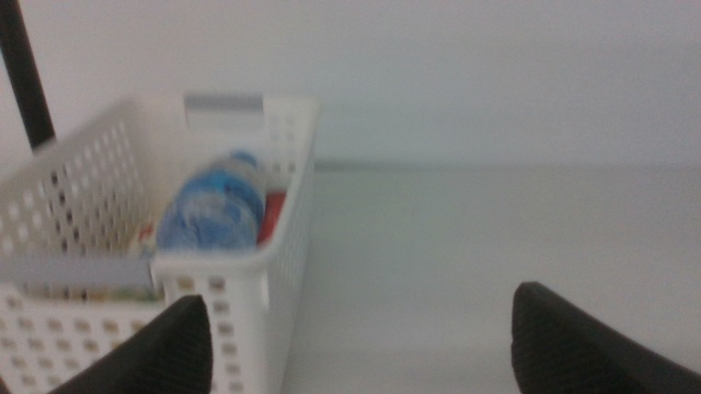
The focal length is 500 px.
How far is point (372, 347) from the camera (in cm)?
38.0
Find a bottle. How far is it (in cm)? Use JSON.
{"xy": [213, 217], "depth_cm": 35.0}
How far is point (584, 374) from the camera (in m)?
0.09
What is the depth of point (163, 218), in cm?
36.8
